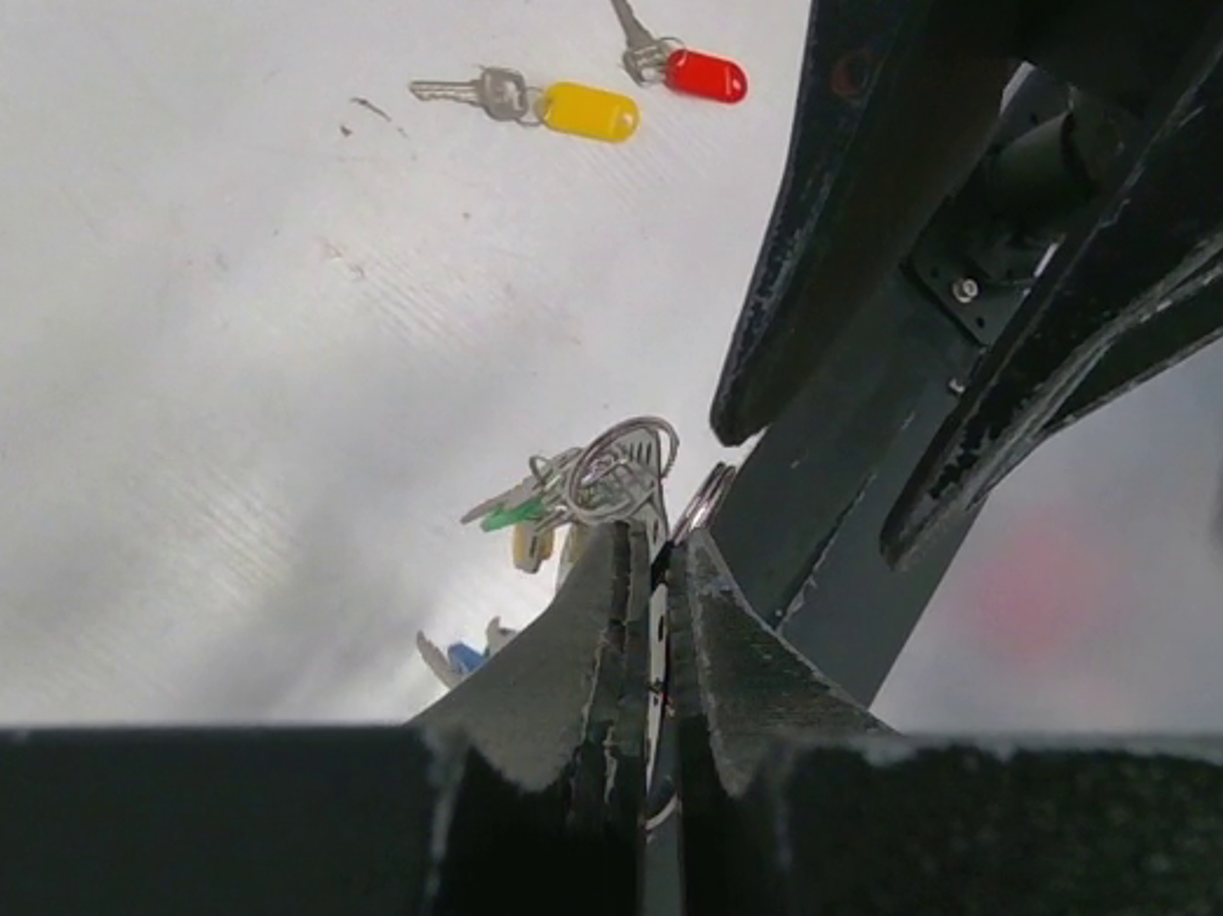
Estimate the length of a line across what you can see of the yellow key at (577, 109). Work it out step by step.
Physical size ≈ 4.4 cm
Endpoints: (542, 102), (638, 123)
Size in pixels = √((638 − 542)² + (123 − 102)²) = 98 px
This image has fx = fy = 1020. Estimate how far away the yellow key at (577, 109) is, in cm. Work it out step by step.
Depth = focal length × physical size / size in pixels = 1020 × 4.4 / 98 = 45.8 cm
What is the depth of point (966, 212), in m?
0.545
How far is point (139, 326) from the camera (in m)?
0.355
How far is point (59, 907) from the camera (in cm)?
3.0
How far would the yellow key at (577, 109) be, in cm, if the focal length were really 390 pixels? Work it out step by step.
Depth = focal length × physical size / size in pixels = 390 × 4.4 / 98 = 17.5 cm
